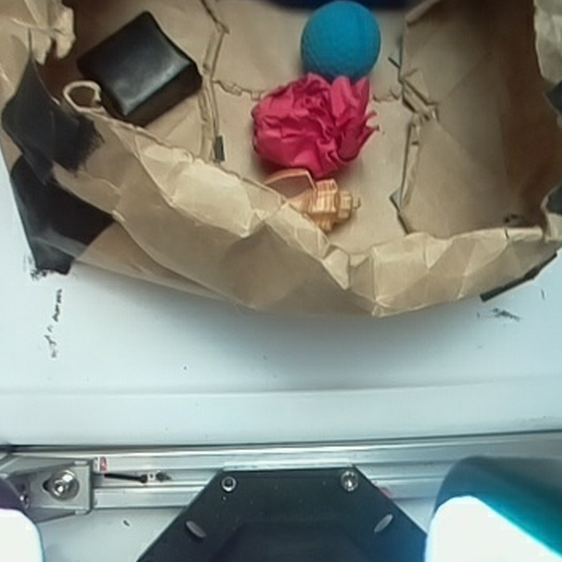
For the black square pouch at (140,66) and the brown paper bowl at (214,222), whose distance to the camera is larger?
black square pouch
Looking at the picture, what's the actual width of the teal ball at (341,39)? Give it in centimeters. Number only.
3.8
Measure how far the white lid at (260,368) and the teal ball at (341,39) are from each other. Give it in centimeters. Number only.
16.5
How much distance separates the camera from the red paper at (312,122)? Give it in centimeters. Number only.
25.2
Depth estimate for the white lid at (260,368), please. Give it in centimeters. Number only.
27.5
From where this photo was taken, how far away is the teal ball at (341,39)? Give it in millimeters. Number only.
247
